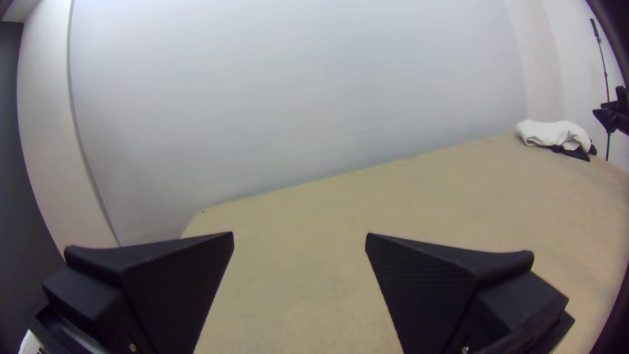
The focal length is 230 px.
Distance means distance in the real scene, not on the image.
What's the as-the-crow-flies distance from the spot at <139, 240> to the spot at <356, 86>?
approximately 830 mm
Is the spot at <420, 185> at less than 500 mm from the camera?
yes
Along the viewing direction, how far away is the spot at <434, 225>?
approximately 270 mm
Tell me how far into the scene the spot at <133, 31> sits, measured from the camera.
approximately 402 mm
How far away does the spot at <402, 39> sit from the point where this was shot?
approximately 508 mm
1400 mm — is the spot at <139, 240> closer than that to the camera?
yes
